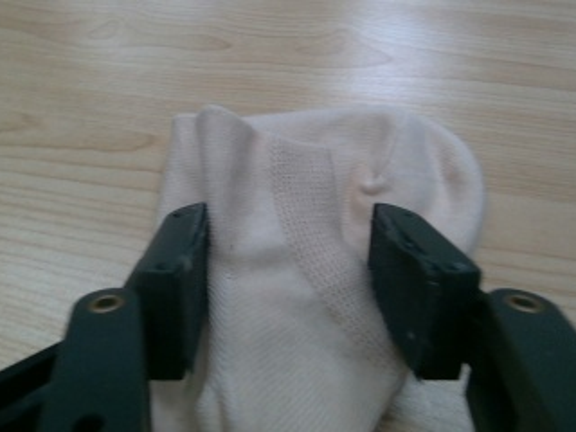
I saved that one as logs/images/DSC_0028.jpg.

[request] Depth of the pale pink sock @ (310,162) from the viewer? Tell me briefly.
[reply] It's about 10.1 cm away.
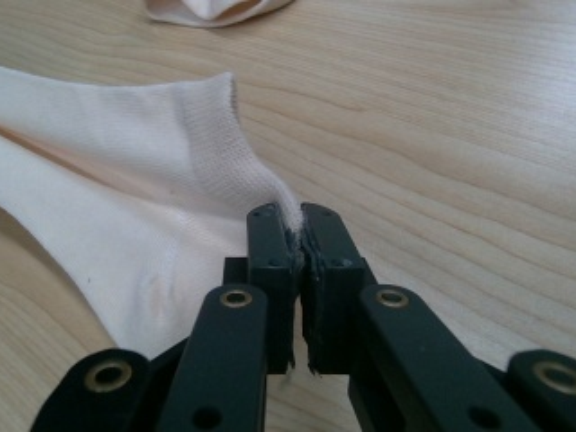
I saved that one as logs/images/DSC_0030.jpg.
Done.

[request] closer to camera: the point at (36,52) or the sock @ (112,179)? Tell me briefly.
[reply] The sock @ (112,179) is closer.
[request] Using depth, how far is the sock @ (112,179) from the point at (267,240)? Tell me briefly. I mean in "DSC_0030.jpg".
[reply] roughly 7.7 cm
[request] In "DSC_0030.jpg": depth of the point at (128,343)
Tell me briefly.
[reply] Around 10.6 cm.
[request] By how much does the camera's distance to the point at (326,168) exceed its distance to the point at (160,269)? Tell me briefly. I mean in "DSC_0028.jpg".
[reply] Just about 3.4 cm.
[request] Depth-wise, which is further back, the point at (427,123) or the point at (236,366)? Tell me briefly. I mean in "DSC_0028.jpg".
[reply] The point at (427,123), I'd say.
